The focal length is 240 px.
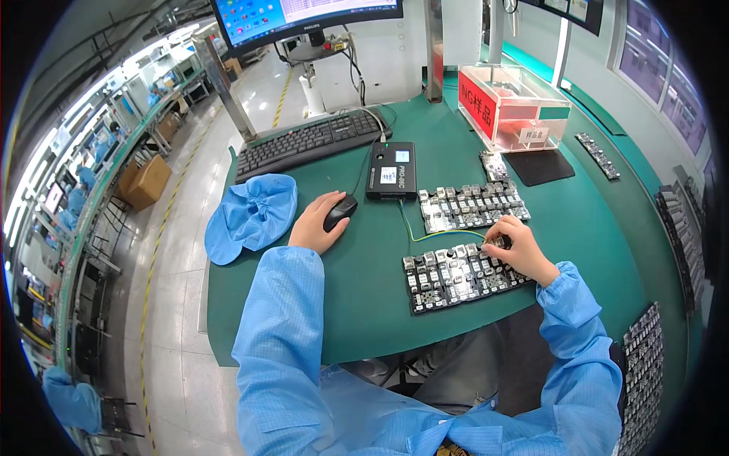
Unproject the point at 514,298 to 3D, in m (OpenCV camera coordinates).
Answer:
(0.253, 0.121, 0.319)

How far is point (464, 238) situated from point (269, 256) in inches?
13.43

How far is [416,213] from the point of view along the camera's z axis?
0.443 metres

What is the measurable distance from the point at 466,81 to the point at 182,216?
2.192m

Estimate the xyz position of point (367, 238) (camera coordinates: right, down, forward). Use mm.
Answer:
(9, 24, 438)

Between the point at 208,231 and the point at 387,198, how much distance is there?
42.1cm

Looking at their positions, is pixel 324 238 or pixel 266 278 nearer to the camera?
pixel 266 278

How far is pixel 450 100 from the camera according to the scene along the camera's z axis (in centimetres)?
69.7

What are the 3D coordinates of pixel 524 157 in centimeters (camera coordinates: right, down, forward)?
(43.2, -18.3, 49.5)

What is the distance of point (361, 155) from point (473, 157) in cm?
27.4

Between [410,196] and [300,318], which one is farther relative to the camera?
[410,196]

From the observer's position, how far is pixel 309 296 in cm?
34.9

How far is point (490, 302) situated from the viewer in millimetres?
326

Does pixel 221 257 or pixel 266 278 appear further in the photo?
pixel 221 257

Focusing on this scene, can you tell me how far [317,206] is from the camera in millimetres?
419

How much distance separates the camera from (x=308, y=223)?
407mm

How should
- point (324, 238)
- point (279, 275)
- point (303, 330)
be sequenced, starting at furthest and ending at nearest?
point (324, 238), point (279, 275), point (303, 330)

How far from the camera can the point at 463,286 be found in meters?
0.346

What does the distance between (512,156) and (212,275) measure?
0.789 m

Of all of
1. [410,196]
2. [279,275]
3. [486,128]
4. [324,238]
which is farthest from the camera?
[486,128]

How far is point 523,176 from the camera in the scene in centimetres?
47.3

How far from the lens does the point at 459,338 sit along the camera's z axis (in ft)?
1.996

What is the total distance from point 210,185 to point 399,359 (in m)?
2.088
